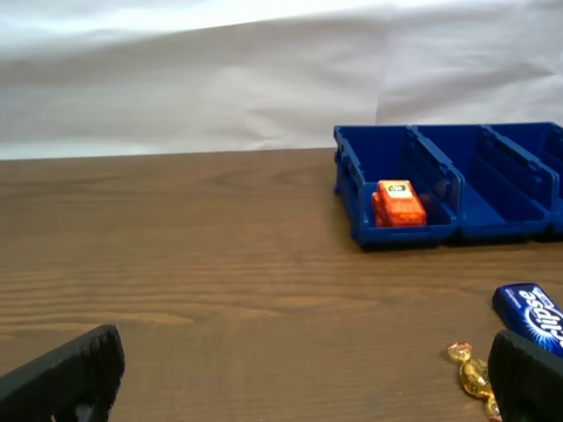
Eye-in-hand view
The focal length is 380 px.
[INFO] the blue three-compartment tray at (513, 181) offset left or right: right 22 cm
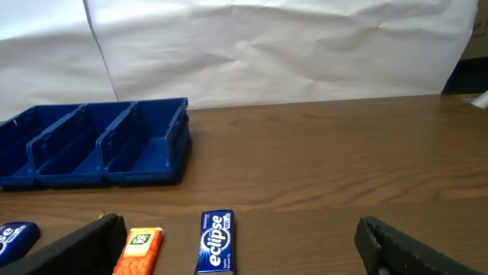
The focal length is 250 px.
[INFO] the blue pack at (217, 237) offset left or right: left 3 cm
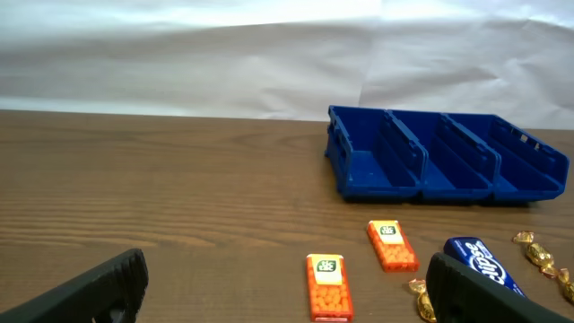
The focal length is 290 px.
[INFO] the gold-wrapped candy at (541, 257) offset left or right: right 28 cm
